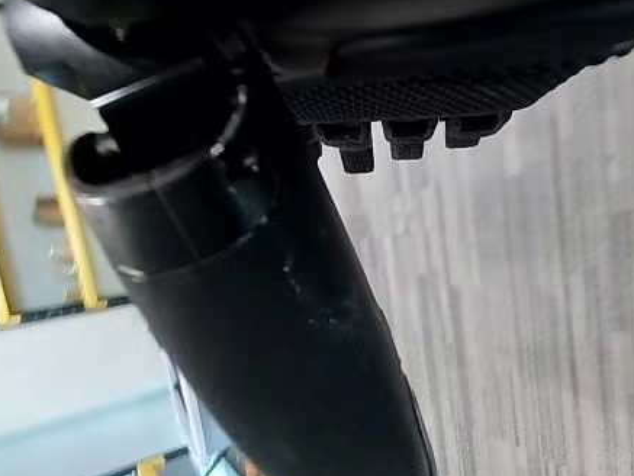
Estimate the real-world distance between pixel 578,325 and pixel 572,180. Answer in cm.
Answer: 24.2 centimetres.
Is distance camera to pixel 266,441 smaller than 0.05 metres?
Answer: No.
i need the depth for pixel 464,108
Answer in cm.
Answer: 8.3 centimetres.
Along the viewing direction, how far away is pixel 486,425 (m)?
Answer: 0.890 metres.
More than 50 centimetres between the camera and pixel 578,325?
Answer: Yes.
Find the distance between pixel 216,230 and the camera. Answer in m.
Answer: 0.064 metres.
